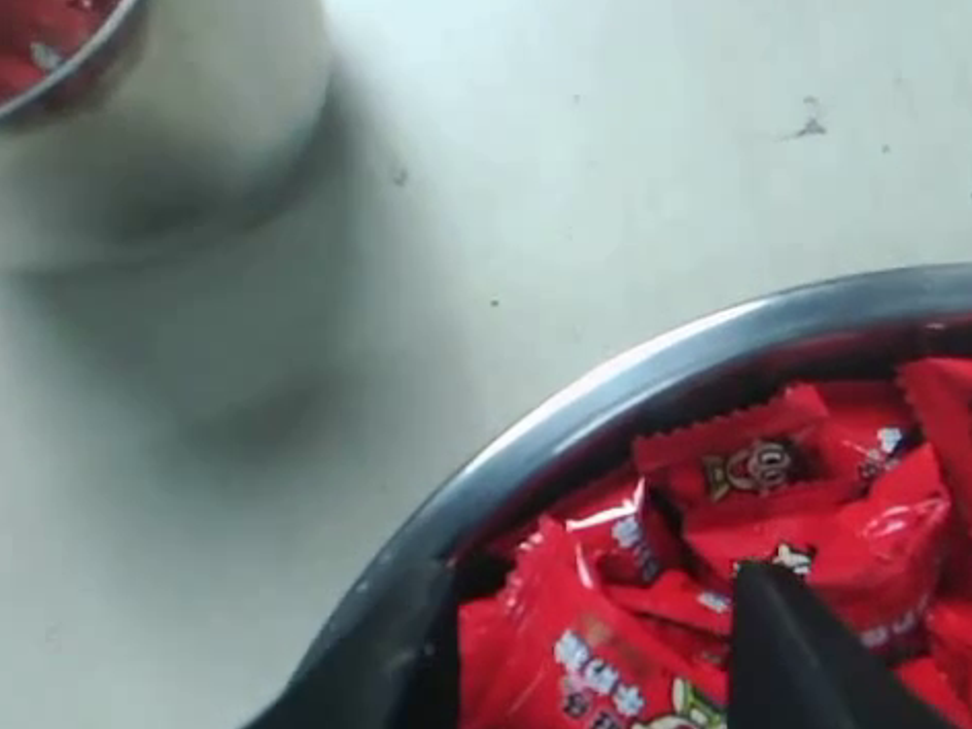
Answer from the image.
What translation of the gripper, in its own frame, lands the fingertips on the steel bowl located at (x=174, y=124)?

5.5 cm to the left, 5.5 cm up, 3.4 cm forward

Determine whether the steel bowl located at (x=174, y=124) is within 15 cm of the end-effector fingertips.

Yes

